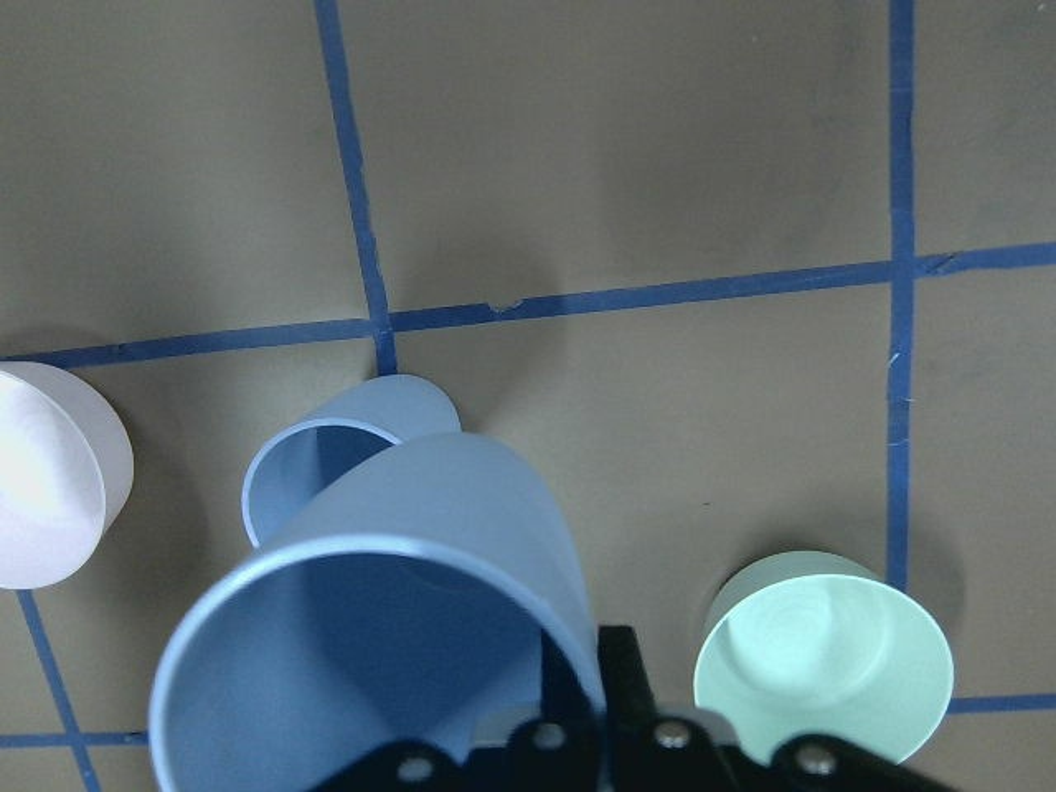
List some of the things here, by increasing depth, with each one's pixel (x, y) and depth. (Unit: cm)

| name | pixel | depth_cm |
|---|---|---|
| light green cup | [797, 642] | 40.5 |
| white cup | [66, 459] | 40.9 |

